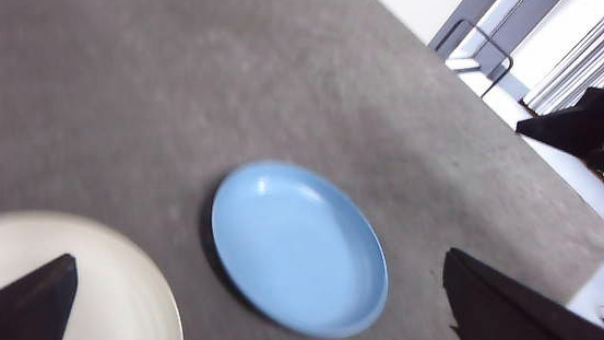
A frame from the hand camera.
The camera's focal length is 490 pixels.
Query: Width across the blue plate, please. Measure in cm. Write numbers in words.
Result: twenty centimetres
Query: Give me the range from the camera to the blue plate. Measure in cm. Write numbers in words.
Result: fifty-two centimetres
